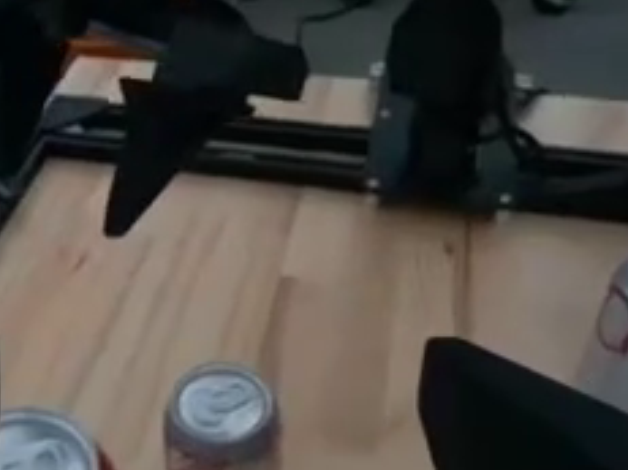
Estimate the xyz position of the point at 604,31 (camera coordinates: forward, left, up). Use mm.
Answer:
(2676, -795, 576)

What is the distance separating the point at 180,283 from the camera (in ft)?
2.31

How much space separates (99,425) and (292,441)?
131 mm

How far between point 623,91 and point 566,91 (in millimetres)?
139

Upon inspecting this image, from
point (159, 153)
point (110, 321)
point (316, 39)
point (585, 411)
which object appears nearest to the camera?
point (585, 411)

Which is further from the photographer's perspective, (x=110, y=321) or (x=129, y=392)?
(x=110, y=321)

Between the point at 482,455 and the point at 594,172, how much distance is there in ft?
2.44

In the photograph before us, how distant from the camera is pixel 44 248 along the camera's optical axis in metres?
0.72

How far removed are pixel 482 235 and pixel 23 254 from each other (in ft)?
1.25

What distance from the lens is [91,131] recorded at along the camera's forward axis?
0.83m

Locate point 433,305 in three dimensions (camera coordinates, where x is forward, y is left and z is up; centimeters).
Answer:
(70.0, -8.6, -5.3)

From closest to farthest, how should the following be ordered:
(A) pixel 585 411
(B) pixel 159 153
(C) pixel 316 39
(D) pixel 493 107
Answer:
(A) pixel 585 411 < (B) pixel 159 153 < (D) pixel 493 107 < (C) pixel 316 39

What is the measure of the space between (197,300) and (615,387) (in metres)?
0.32

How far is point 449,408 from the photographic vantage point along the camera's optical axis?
10.4cm

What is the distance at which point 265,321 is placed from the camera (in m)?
0.68

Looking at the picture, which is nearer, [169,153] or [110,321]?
[169,153]

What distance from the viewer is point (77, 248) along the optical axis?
72.7 centimetres

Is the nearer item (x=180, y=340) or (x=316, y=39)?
(x=180, y=340)

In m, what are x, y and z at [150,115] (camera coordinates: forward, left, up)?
(0.346, 0.066, 0.048)

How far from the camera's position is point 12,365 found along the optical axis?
2.054 ft

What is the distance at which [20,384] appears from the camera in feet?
2.01

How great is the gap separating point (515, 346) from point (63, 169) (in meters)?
0.43

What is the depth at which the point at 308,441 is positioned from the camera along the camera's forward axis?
596 mm
